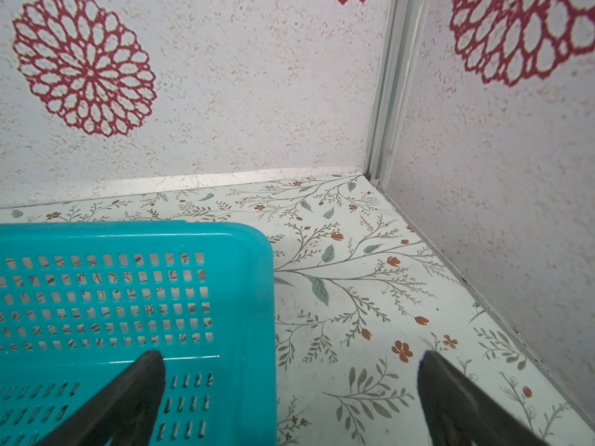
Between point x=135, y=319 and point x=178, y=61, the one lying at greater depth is point x=178, y=61.
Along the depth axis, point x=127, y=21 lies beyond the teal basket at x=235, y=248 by 171mm.
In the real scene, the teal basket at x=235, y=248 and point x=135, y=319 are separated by 96mm, point to point.
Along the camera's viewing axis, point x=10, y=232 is 166mm out.
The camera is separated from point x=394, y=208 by 410mm.
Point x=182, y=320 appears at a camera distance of 212mm.
